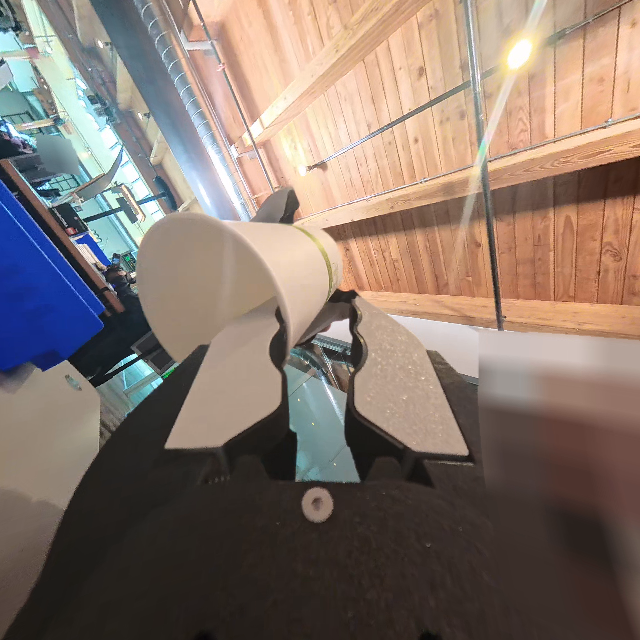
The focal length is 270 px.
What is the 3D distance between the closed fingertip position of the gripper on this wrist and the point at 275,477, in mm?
197

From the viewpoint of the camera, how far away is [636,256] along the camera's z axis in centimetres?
176.8

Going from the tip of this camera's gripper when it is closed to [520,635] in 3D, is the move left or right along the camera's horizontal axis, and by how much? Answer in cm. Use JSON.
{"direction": "right", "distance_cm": 2.8}

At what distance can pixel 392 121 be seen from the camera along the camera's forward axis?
243.6cm

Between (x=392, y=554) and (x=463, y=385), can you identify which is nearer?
(x=392, y=554)

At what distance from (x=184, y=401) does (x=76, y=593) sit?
0.038 m

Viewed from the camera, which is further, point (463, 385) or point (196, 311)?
point (196, 311)

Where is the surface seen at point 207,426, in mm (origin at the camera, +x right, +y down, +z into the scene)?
(-28, 26, 66)

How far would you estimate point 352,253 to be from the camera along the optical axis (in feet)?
12.306

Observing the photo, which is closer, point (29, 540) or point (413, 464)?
point (413, 464)

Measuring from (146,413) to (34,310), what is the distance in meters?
0.351

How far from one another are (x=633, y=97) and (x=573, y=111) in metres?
0.249

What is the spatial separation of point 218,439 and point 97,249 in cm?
271.1

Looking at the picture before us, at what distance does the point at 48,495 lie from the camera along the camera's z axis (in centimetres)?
23.1

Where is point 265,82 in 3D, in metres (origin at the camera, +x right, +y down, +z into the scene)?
(-0.656, -2.837, 3.212)

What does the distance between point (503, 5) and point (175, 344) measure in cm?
262.0

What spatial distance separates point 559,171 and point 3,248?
7.586 ft

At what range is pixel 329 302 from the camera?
0.220 meters

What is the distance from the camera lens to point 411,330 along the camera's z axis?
286.9cm

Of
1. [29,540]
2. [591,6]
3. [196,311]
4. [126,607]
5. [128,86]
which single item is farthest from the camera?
[128,86]

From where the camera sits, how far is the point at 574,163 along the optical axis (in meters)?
1.518

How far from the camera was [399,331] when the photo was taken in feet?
0.334

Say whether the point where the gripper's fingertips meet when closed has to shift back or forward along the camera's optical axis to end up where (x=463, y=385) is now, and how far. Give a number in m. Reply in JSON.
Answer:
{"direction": "back", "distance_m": 0.064}

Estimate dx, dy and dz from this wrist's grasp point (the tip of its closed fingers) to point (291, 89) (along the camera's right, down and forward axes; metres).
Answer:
(-0.274, -2.212, 2.445)

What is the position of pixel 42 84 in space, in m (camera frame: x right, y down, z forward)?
(-4.782, -4.053, 4.627)

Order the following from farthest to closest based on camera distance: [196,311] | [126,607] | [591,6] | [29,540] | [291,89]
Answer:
[291,89]
[591,6]
[29,540]
[196,311]
[126,607]

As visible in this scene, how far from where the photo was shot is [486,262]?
8.241 feet
